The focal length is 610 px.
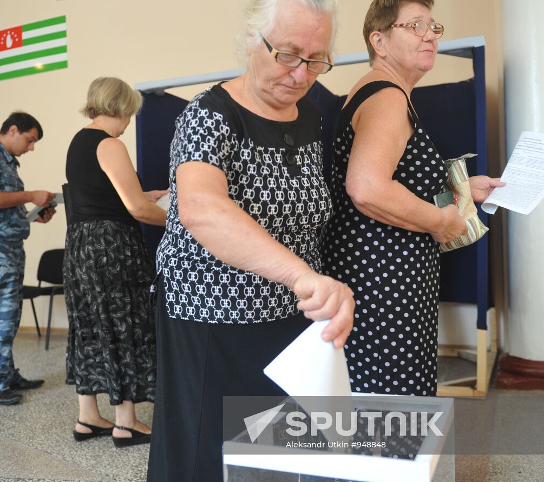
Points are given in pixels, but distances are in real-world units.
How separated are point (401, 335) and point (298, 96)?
0.59 m

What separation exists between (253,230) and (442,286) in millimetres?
2988

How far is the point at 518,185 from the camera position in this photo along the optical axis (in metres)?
1.57

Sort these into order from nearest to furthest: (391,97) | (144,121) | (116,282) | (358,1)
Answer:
(391,97) < (116,282) < (144,121) < (358,1)

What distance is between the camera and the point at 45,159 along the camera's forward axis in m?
5.42

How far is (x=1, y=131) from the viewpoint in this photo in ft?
11.2

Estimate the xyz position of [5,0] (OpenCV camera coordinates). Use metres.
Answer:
(-2.46, -2.22, 5.62)

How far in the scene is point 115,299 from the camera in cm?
251

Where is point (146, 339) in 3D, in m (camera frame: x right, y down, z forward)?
(-0.53, 0.41, 2.57)

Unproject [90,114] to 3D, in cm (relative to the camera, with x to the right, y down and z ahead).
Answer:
(-76, -53, 255)

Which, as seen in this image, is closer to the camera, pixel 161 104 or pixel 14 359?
pixel 161 104

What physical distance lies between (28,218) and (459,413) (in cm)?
253

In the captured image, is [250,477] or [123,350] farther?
[123,350]

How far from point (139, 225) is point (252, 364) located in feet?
5.23

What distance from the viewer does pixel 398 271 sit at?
139 cm

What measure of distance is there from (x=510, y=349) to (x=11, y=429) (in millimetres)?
2537

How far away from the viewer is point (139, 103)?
2.61m

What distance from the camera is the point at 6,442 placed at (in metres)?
2.65

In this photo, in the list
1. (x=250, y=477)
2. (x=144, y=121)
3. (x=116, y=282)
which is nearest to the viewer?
(x=250, y=477)

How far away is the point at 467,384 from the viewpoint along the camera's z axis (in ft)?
10.5

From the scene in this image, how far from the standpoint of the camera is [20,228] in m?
3.39

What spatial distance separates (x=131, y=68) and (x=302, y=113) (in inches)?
162
